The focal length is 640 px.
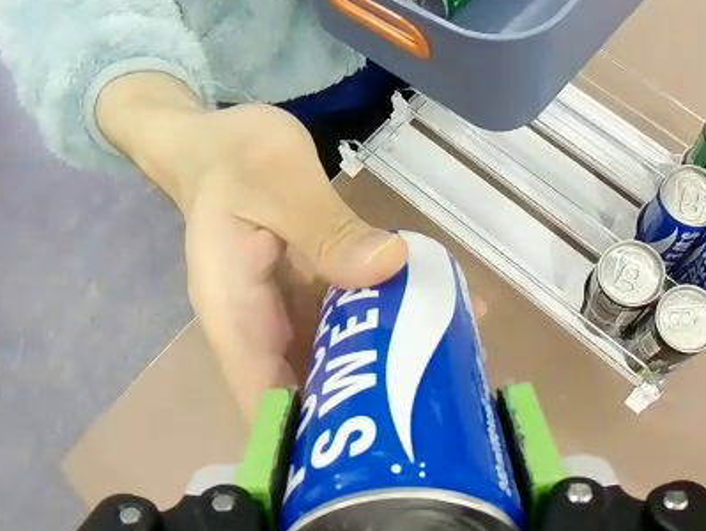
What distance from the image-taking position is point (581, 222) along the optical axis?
58.2 cm

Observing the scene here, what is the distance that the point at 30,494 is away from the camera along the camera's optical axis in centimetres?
150.9

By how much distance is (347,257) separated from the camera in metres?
0.181

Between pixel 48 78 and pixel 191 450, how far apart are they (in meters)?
0.398

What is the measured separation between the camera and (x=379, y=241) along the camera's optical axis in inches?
7.11

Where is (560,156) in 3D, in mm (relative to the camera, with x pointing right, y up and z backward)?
(207, 108, -607)

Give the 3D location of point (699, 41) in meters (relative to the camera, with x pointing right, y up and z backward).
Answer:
(0.398, 0.254, -0.624)

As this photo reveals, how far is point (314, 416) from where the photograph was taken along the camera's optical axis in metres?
0.129

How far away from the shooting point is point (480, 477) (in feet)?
0.350

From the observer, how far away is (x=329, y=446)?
0.379ft

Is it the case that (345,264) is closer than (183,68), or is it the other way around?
(345,264)

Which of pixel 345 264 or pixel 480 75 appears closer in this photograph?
pixel 345 264

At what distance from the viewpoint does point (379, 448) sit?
110 mm

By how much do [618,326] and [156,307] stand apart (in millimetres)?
1363

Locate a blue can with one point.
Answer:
(391, 383)

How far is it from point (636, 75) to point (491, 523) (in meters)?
0.645

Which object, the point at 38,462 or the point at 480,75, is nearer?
the point at 480,75

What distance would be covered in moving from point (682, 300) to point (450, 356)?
36.1cm
